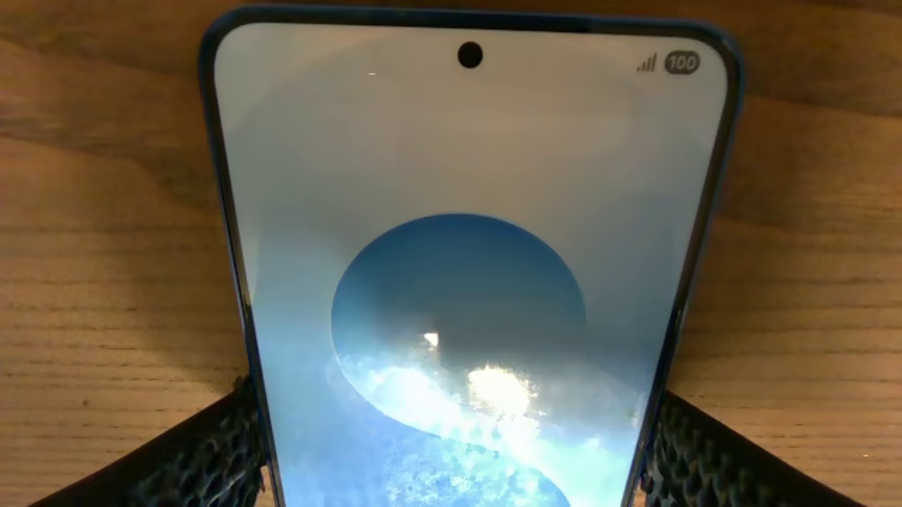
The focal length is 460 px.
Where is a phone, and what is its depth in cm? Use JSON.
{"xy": [468, 155], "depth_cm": 6.6}
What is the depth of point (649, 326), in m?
0.078
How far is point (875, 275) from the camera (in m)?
0.084
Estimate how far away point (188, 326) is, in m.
0.088
